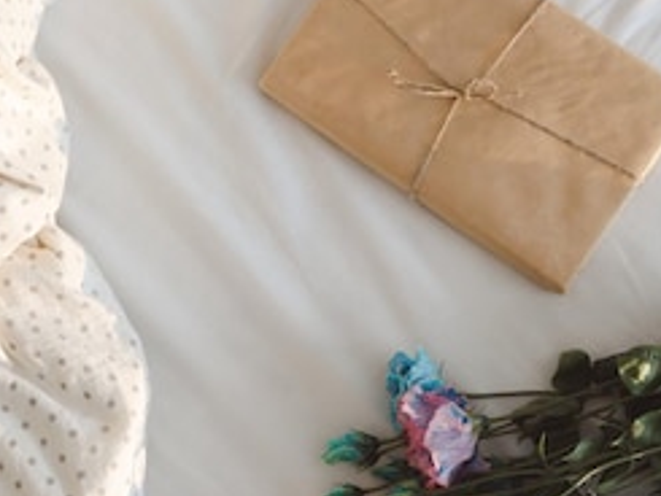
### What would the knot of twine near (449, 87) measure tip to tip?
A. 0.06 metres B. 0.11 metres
A. 0.06 metres

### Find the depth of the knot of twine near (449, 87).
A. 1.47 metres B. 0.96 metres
A. 1.47 metres

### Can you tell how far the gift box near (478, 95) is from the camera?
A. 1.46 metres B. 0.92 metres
A. 1.46 metres

